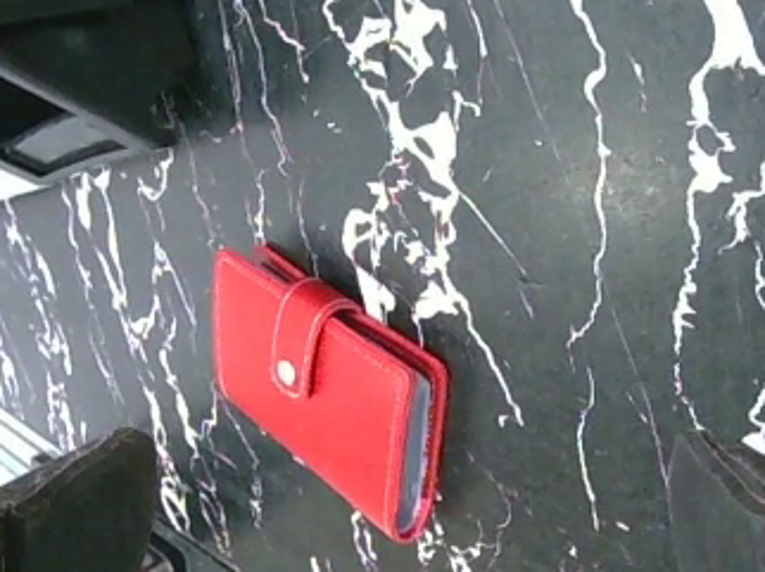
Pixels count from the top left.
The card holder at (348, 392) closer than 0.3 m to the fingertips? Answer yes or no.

yes

